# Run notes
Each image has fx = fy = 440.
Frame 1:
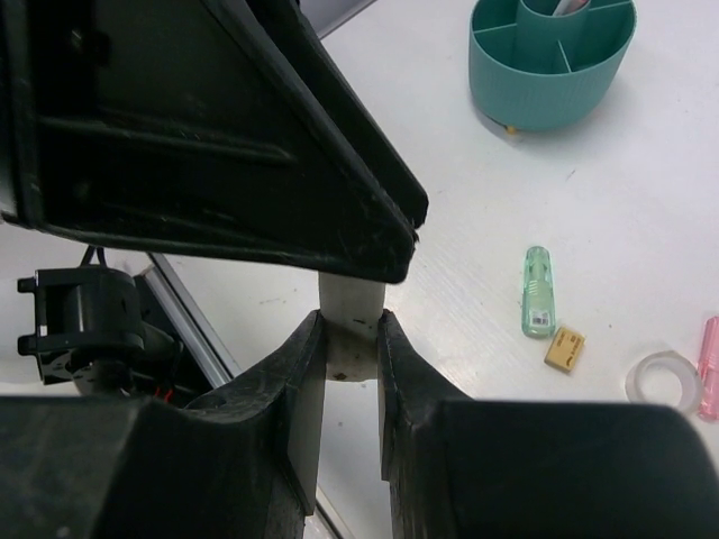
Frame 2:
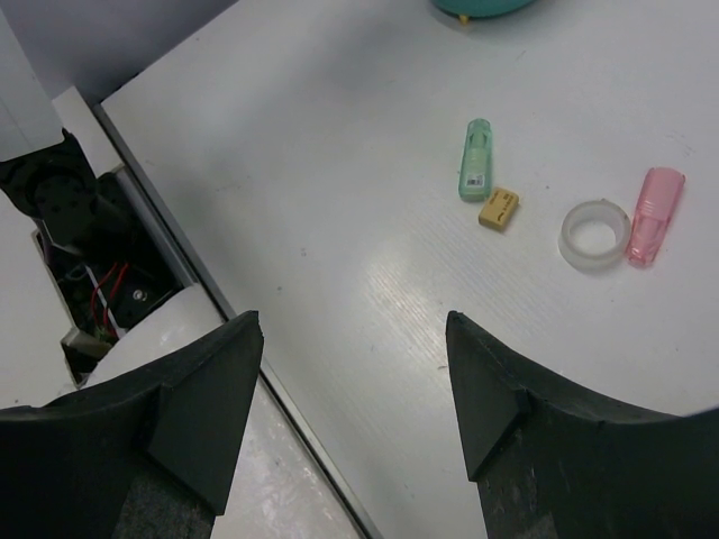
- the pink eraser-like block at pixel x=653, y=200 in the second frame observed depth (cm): 34
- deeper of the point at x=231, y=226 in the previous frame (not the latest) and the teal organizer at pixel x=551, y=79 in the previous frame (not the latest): teal organizer at pixel x=551, y=79 in the previous frame (not the latest)
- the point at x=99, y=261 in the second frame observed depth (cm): 42
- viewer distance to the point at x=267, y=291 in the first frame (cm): 45
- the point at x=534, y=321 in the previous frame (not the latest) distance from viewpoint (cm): 38
